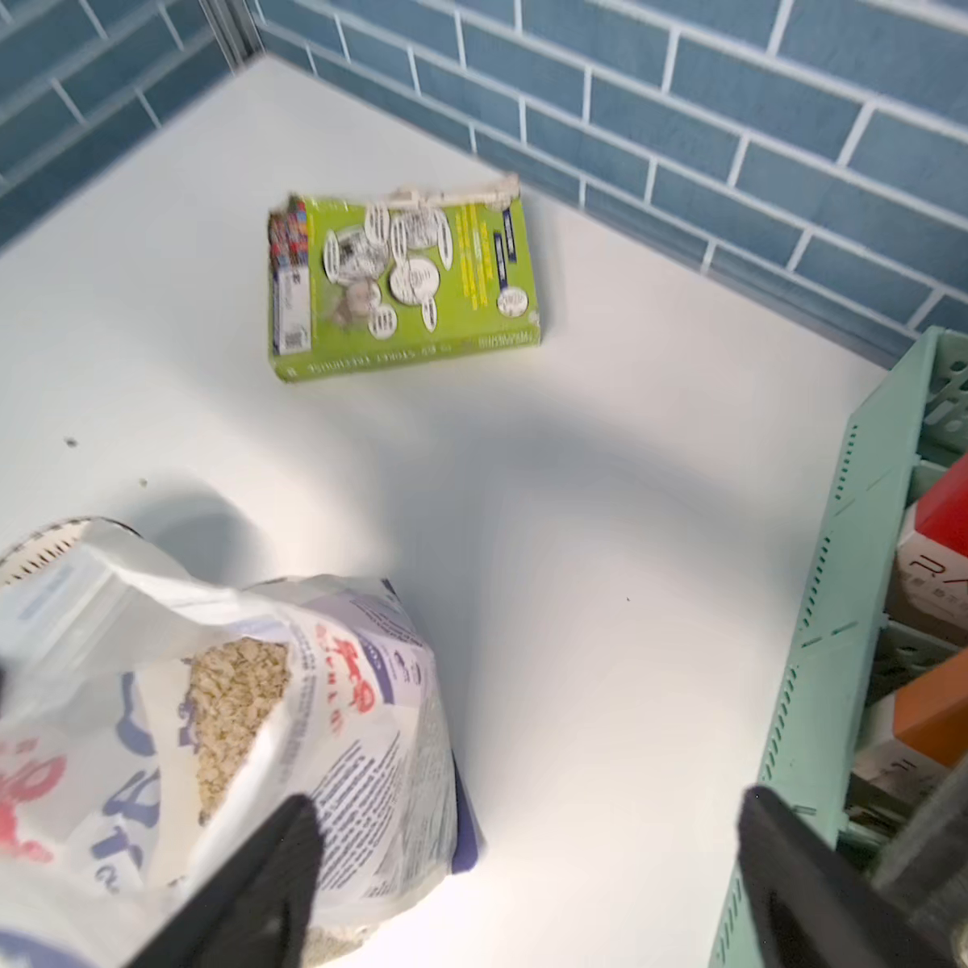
**How far must I push the gripper forward so the fingertips line up with the green-covered book at (403, 284)? I need it in inches. A rough figure will do. Spell it out.**
fourteen inches

**which direction should the robot hand go, and how much, to face the green-covered book at (403, 284) straight on
I need it in inches. A rough figure will do. Spell it out.**
left by three inches; up by two inches

